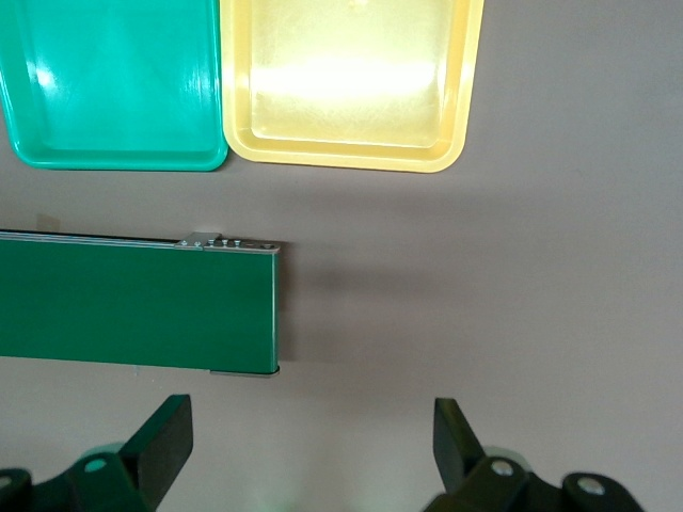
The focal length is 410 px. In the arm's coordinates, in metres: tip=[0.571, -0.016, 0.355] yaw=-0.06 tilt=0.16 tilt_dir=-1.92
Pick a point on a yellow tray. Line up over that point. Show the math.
Yellow tray: pixel (335, 82)
Where the gripper would land: (345, 229)
Gap right in the image ~ -0.010 m
Gap up in the image ~ 0.169 m
Image right, in the arm's axes = (cos(yaw), sin(yaw)) = (cos(-0.06), sin(-0.06)) = (0.998, -0.060)
Image up, in the arm's axes = (-sin(yaw), cos(yaw)) = (0.060, 0.998)
Move = gap right * image right + gap up * image up = -0.010 * (0.998, -0.060) + 0.169 * (0.060, 0.998) = (0.000, 0.169) m
Goal = tip + move = (0.571, -0.016) + (0.000, 0.169) = (0.571, 0.153) m
Distance to move = sqrt(0.000**2 + 0.169**2) = 0.169 m
Lined up before the move (within 0.02 m)? 0.169 >= 0.02, so no
